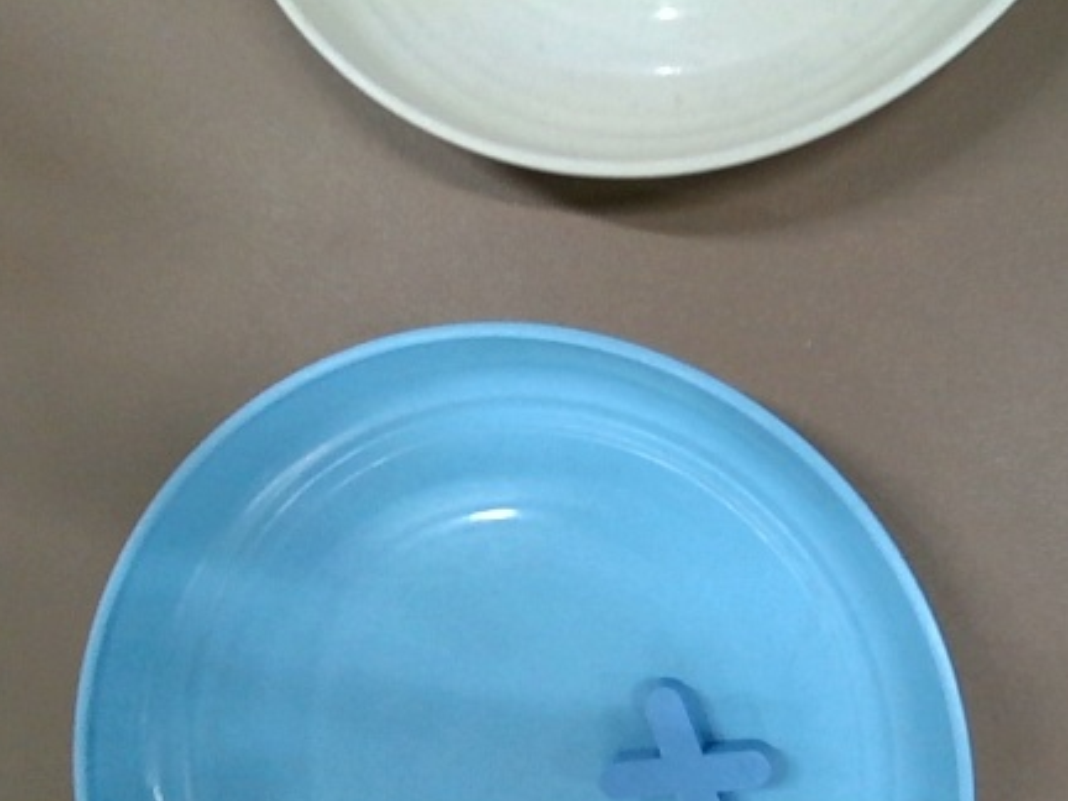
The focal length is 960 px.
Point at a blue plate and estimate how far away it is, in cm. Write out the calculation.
Position in the image: (480, 579)
Edge pixels: (80, 714), (962, 714)
Size in pixels = 962 - 80 = 882 px
True size ~ 21.0 cm
Depth = focal length * true size / size in pixels = 960 * 21.0 / 882 = 22.9 cm
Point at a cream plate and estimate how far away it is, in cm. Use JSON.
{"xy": [601, 48], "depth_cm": 23.2}
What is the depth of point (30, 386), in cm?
26.7
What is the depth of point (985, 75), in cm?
21.5
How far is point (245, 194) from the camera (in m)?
0.252
